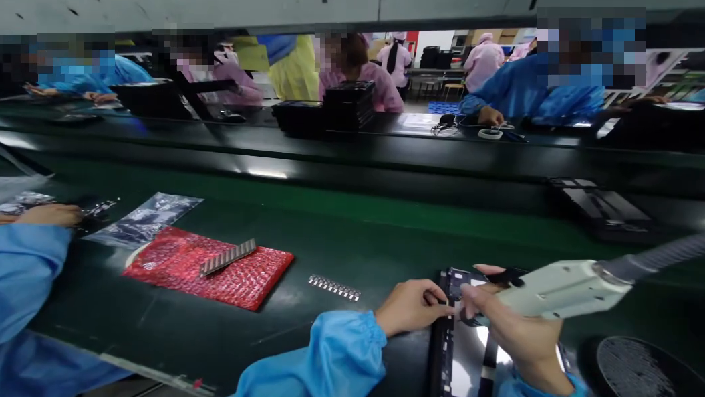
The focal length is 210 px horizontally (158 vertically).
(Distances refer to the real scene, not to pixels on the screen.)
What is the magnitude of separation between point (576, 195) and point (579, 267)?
21.71 inches

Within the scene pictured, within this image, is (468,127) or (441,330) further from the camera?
(468,127)

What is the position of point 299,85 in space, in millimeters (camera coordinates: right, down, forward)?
(-375, -1101, 1614)

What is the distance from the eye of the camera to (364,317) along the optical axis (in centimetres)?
25.5

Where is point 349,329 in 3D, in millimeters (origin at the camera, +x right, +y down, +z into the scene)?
(-3, 203, 235)

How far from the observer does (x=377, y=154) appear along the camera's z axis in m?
1.057

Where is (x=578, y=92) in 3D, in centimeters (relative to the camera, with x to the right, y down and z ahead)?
(100.9, -62.6, 85.9)

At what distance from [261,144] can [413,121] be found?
0.746 m

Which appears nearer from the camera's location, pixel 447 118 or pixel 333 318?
pixel 333 318

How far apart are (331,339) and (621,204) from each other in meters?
0.732

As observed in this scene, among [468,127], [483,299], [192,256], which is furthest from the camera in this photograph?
[468,127]

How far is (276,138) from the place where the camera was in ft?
3.421

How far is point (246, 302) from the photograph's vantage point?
33.7 centimetres

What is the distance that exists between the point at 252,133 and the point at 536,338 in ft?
4.191

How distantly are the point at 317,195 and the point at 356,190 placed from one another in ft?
0.367

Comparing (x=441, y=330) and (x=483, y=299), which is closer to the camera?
(x=483, y=299)

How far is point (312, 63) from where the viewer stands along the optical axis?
1.562 meters

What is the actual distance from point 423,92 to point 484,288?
4466 millimetres

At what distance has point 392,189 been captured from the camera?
0.599 metres

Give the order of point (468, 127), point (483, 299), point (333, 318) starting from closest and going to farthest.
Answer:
point (483, 299)
point (333, 318)
point (468, 127)

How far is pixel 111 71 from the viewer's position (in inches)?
58.93

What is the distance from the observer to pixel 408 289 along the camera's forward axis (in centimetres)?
28.2

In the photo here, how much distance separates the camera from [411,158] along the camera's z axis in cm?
105.2
